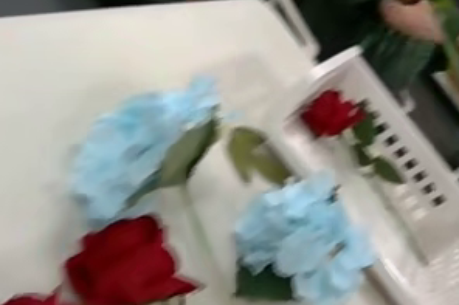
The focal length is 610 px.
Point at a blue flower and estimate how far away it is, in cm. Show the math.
Pixel: (307, 234)
Endpoints: (270, 192), (336, 304)
Size in pixels = √((336 - 270)² + (304 - 192)²) = 130 px
Real size ≈ 12.7 cm
Depth = focal length · real size / size in pixels = 610 · 12.7 / 130 = 59.6 cm
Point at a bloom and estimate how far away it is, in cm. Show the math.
Pixel: (124, 262)
Endpoints: (70, 280), (169, 253)
Size in pixels = √((169 - 70)² + (280 - 253)²) = 103 px
Real size ≈ 7.4 cm
Depth = focal length · real size / size in pixels = 610 · 7.4 / 103 = 43.8 cm
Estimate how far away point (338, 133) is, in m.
0.920
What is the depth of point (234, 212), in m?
0.664
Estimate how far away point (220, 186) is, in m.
0.675
